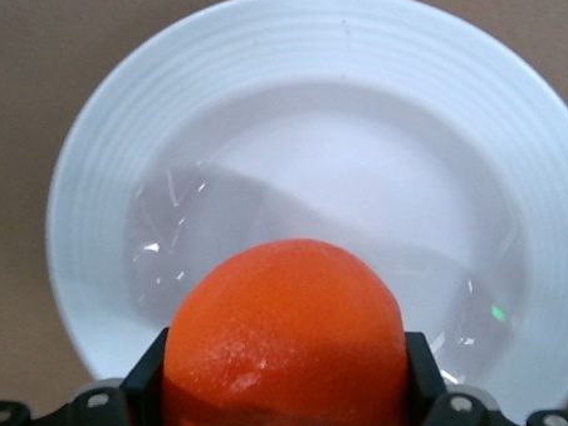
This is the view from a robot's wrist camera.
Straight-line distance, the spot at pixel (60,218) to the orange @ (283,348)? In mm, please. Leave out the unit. 118
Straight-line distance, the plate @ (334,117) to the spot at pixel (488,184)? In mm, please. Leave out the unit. 63
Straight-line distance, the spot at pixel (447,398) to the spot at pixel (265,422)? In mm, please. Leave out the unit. 43
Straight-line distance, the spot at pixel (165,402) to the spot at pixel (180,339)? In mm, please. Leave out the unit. 16
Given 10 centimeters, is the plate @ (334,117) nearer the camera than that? No.
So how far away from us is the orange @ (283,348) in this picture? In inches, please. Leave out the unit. 4.8
